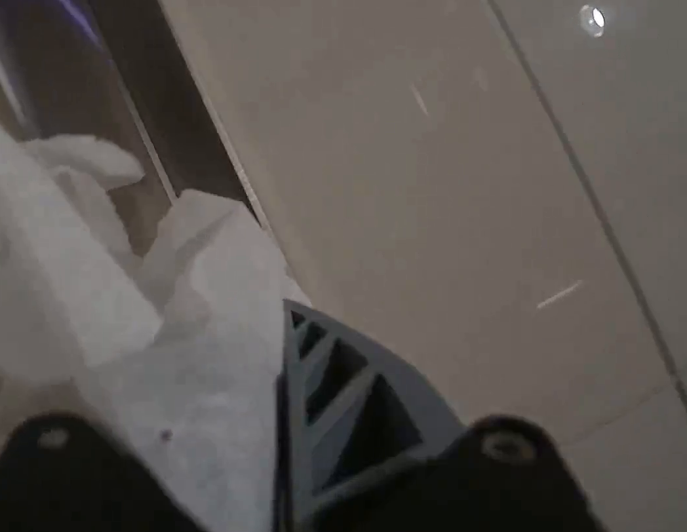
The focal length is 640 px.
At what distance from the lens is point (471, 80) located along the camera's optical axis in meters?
0.248

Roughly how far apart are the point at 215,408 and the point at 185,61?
6.99 inches

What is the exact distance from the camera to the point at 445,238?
0.821ft

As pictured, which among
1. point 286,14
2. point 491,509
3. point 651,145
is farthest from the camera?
point 651,145

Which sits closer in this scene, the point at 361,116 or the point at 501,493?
the point at 501,493

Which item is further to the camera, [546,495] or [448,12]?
[448,12]

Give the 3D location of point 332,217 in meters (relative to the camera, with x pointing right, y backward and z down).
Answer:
(-0.004, -0.244, -0.017)

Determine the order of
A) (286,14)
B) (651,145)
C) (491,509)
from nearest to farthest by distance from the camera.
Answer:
(491,509), (286,14), (651,145)

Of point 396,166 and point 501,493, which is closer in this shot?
point 501,493

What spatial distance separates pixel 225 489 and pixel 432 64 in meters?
0.209

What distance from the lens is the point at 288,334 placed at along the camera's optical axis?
0.352 ft

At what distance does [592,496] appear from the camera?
0.263 metres

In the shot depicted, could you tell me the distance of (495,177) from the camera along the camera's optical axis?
0.252 metres

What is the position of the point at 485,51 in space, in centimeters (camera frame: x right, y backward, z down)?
(5.8, -24.8, -8.4)

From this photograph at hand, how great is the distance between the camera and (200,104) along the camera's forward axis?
229mm

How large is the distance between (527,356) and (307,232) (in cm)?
9.7

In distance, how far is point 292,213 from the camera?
242 mm

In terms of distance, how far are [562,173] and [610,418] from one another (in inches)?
3.87

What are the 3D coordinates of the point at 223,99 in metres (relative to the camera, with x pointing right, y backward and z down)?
(-0.046, -0.236, -0.062)

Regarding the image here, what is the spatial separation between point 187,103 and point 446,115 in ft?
0.331

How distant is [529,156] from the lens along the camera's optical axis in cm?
25.3

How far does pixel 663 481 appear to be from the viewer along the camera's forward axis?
0.267 m

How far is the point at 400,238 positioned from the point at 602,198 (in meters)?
0.083
